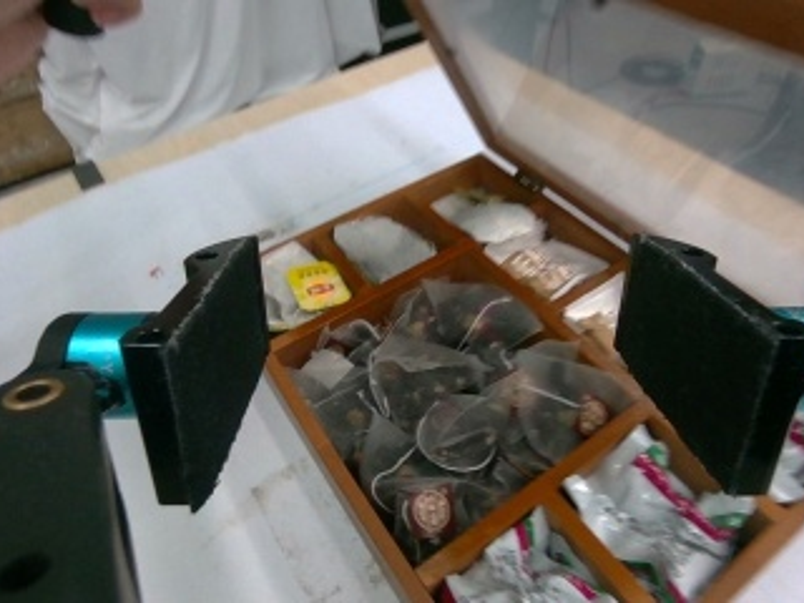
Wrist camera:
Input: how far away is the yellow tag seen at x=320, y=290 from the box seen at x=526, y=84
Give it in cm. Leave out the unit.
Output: 14.3
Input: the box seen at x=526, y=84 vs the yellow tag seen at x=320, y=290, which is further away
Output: yellow tag
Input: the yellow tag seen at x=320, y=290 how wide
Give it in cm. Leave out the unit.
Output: 2.6
